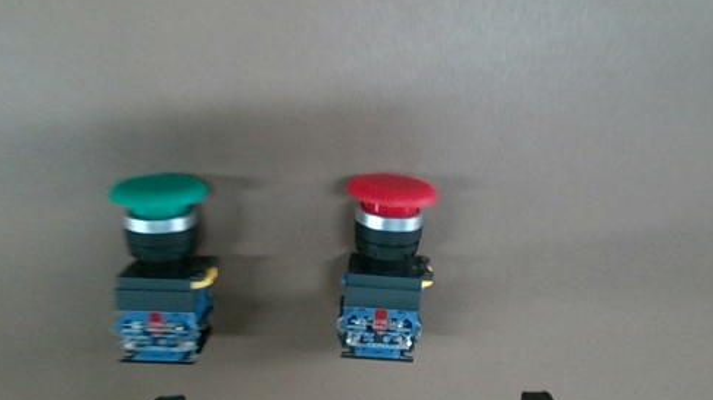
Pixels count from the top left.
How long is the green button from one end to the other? Around 1.5 inches.
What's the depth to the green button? Around 9.2 inches.
